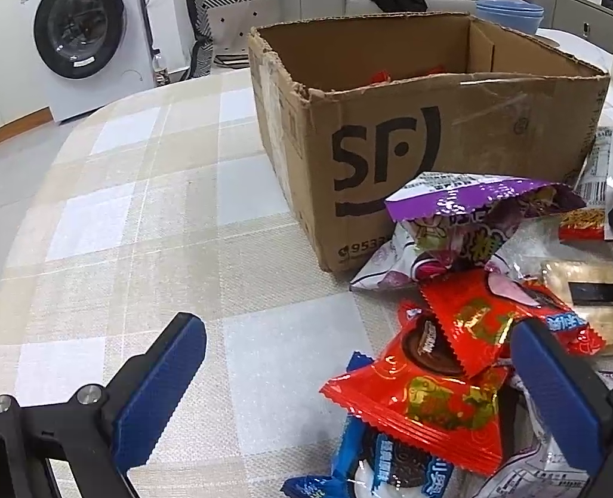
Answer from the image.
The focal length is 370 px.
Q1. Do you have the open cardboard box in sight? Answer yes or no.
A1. yes

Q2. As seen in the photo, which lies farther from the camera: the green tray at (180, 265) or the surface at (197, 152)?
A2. I'd need a view that shows the green tray, and this one doesn't.

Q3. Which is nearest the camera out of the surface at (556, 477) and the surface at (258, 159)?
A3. the surface at (556, 477)

